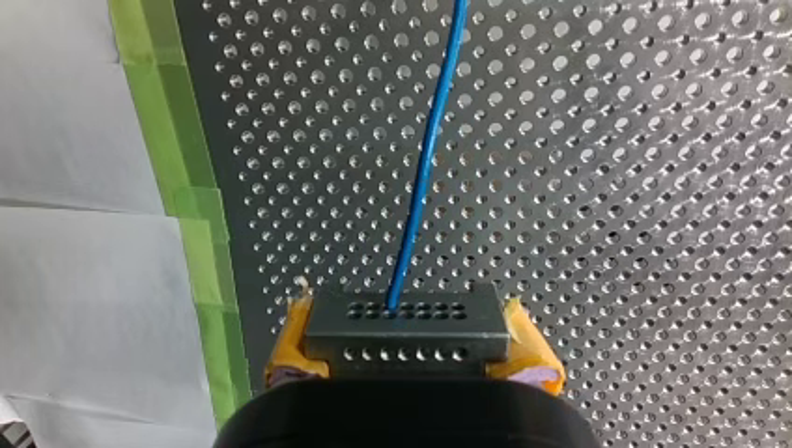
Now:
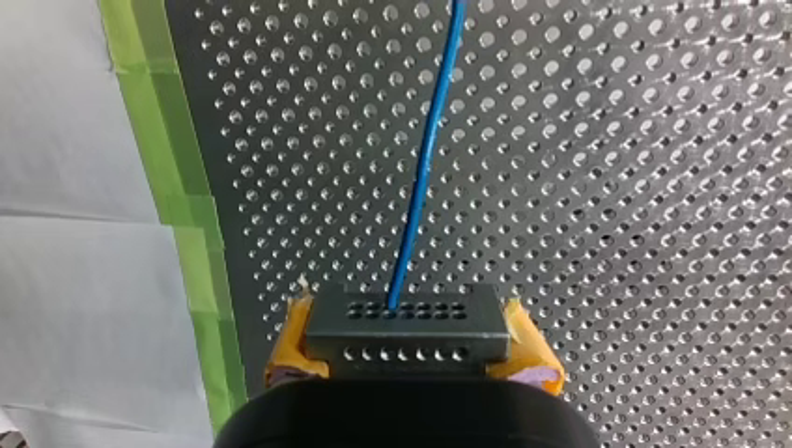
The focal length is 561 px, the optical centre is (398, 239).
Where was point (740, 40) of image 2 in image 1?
[750, 36]
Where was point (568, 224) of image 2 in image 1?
[574, 221]
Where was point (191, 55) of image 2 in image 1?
[198, 46]
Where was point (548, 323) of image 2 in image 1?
[552, 320]
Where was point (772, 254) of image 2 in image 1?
[779, 253]
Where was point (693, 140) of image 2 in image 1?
[702, 137]
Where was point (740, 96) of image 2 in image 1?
[749, 93]
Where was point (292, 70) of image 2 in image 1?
[299, 62]
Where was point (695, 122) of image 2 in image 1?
[703, 118]
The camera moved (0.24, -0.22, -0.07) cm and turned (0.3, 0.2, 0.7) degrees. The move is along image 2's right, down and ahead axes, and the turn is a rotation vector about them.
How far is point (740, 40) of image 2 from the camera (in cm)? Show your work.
In image 1: (750, 36)
Lens distortion: small
Corrected for the turn = (750, 36) rotated by (-0.3, -0.2, -0.7) degrees = (744, 35)
Shift in y = 35 - 40 = -5 px, too small to triangulate
Estimated depth ≈ 33.2 cm
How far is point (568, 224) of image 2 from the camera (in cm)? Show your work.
In image 1: (574, 221)
Lens distortion: small
Corrected for the turn = (574, 221) rotated by (-0.3, -0.2, -0.7) degrees = (572, 222)
Shift in x = 572 - 568 = 4 px, too small to triangulate
Estimated depth ≈ 39.8 cm
